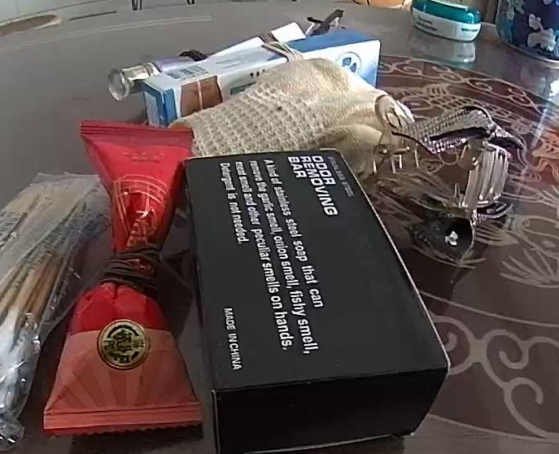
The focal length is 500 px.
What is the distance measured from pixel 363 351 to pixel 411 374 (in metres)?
0.01

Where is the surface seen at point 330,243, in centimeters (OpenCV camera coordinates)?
(1.5, 0.4, 14.3)

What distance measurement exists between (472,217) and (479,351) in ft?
0.19

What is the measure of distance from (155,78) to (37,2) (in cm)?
279.4

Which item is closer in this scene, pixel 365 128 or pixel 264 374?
pixel 264 374

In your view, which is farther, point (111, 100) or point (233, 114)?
point (111, 100)

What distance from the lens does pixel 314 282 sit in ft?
0.43

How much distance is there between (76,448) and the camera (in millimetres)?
124

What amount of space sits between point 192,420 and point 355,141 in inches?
5.26

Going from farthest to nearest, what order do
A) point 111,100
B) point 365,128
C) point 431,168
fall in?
point 111,100 > point 431,168 > point 365,128

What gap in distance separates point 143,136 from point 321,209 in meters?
0.08

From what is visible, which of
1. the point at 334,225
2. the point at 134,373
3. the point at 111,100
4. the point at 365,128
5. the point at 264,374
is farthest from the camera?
the point at 111,100

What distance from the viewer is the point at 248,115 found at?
0.686 ft

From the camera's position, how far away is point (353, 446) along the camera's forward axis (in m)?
0.13

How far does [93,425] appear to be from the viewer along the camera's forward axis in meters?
0.12

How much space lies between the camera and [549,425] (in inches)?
5.48

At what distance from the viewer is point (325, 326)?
4.67 inches

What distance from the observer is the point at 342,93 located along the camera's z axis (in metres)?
0.22

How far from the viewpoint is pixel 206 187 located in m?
0.16

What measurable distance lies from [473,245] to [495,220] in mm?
27

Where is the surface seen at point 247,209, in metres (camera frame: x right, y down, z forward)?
(-0.010, -0.005, 0.154)

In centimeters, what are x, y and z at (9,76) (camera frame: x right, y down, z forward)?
(-21.5, -14.2, 37.1)

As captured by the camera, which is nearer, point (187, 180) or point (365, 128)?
point (187, 180)
